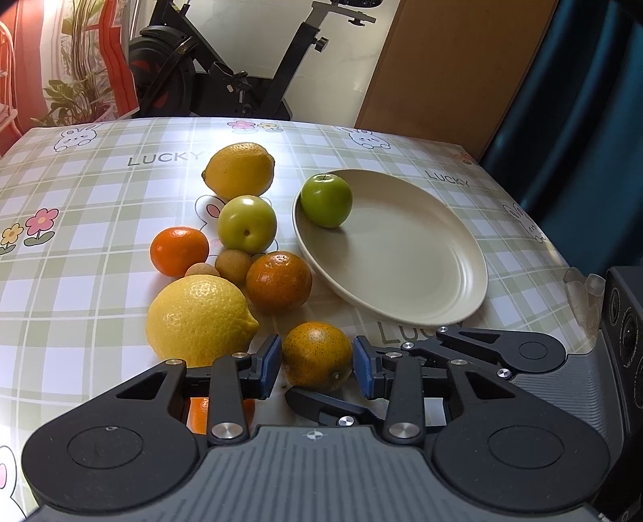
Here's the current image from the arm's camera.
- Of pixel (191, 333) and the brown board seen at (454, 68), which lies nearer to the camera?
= pixel (191, 333)
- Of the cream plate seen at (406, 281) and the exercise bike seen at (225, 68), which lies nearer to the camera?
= cream plate
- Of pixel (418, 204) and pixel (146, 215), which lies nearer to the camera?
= pixel (146, 215)
